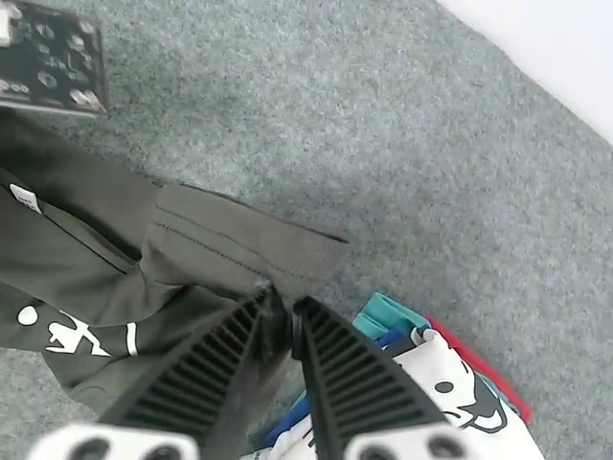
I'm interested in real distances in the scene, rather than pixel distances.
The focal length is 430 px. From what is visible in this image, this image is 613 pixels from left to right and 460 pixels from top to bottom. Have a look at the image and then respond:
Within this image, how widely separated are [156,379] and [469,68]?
0.372 metres

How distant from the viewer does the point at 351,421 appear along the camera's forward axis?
0.084m

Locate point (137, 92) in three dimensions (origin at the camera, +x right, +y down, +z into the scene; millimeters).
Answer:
(-112, -90, 293)

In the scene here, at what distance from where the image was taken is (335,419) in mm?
85

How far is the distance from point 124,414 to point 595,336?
1.428 feet

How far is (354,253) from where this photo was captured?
32.8 centimetres

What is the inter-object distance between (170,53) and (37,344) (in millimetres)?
202

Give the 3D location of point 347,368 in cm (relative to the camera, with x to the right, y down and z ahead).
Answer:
(1.0, 3.2, 9.8)

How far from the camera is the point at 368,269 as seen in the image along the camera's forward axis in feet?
1.083

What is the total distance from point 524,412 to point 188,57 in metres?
0.367

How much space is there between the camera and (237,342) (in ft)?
0.347

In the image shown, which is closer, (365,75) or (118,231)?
(118,231)

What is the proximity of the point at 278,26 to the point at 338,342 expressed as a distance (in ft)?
0.930

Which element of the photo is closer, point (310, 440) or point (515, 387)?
point (310, 440)

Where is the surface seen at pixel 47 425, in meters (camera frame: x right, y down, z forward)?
(-0.155, 0.120, 0.263)

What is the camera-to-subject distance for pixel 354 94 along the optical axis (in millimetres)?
340

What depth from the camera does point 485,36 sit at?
15.06 inches

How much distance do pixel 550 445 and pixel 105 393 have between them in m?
0.356

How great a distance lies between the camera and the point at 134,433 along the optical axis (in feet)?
0.241

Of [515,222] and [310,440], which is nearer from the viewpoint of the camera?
[310,440]

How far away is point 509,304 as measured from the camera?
14.44 inches
